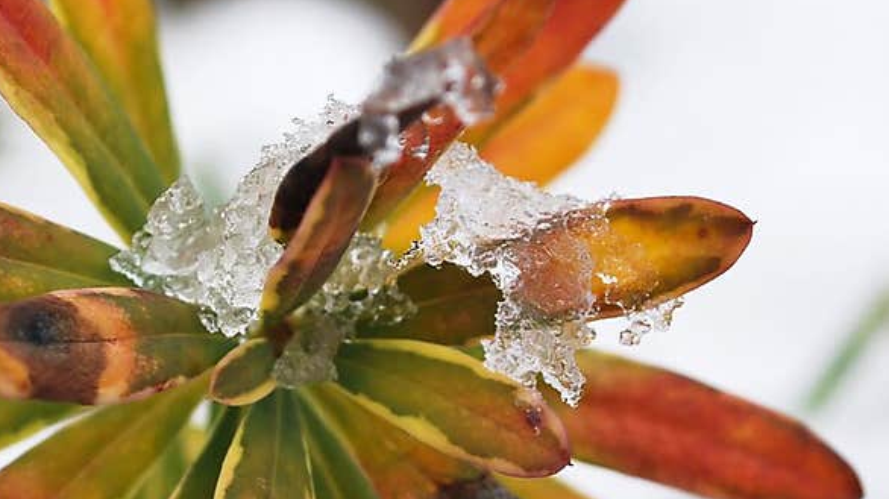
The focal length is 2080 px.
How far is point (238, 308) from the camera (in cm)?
15.2
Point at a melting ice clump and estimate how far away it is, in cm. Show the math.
Position in the image: (249, 255)
Edges: (150, 211), (381, 304)
Apparent span = √((381 - 150)² + (304 - 211)²) = 249 px
Actual span ≈ 1.9 cm
Depth = focal length · actual span / apparent span = 2080 · 1.9 / 249 = 15.9 cm
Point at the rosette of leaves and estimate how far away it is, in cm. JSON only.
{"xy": [254, 428], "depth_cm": 15.3}
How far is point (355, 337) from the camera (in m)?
0.157
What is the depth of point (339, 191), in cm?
13.5
